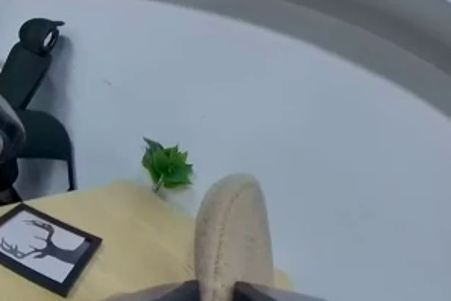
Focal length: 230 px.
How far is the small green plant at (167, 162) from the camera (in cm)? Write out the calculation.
True span ≈ 13.9 cm
Endpoints: (144, 167), (187, 158)
Apparent span = √((187 - 144)² + (167 - 158)²) = 44 px
Depth = focal length × true span / apparent span = 230 × 13.9 / 44 = 72.7 cm
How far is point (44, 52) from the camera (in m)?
0.805
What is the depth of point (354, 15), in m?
0.481
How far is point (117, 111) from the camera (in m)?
0.813
